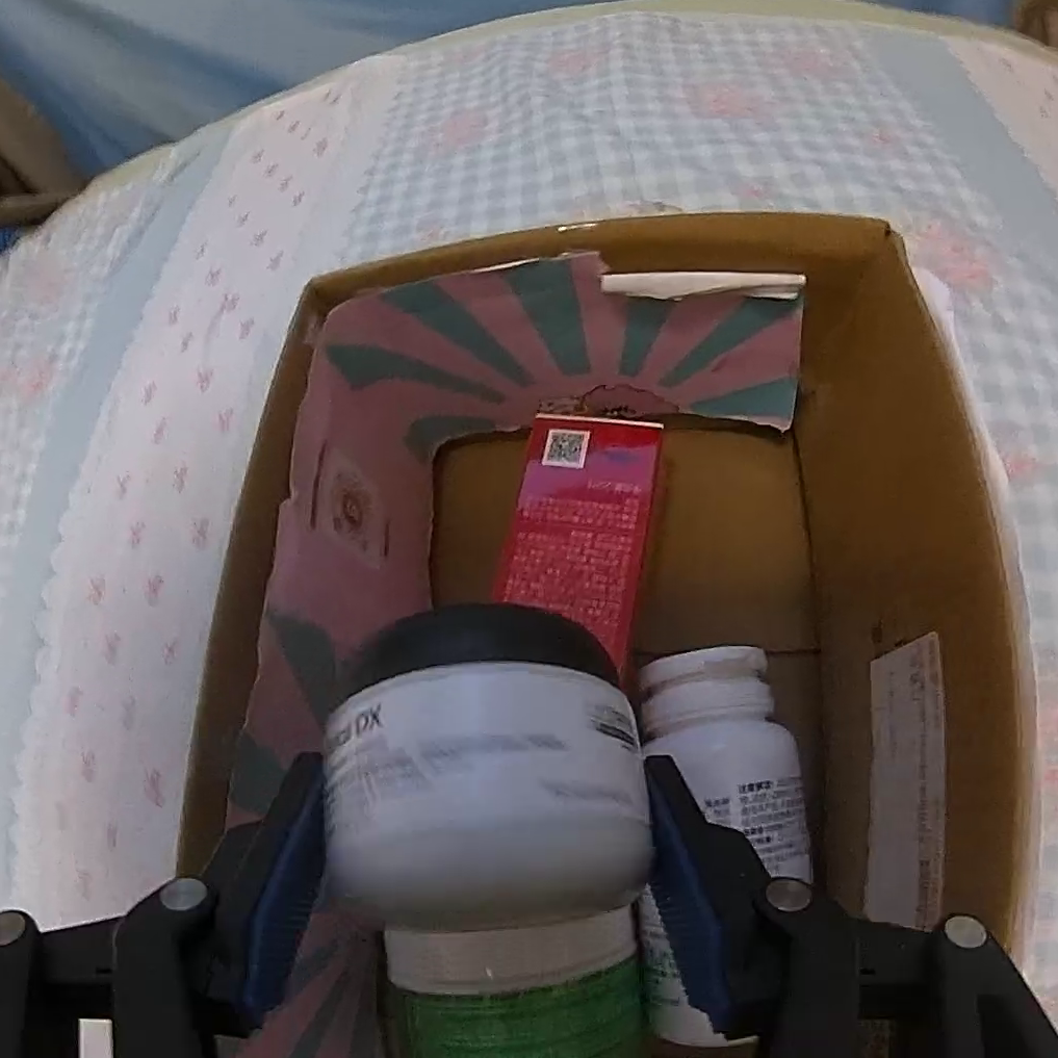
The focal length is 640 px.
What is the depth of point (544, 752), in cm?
8.2
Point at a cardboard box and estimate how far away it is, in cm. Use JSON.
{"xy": [833, 543], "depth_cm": 16.9}
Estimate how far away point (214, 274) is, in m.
0.342
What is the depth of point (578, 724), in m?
0.087
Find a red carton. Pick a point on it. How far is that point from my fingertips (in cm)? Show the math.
Where the fingertips would meet: at (486, 787), depth ≈ 12.9 cm
Red carton: at (573, 552), depth ≈ 17.6 cm
Forward = object depth − fingertip depth = 17.6 − 12.9 = 4.7 cm
Right of the fingertips ≈ 2.5 cm
Down from the fingertips ≈ -5.3 cm
Distance = √(forward² + right² + down²) = √(4.7² + 2.5² + (-5.3)²) = 7.5 cm
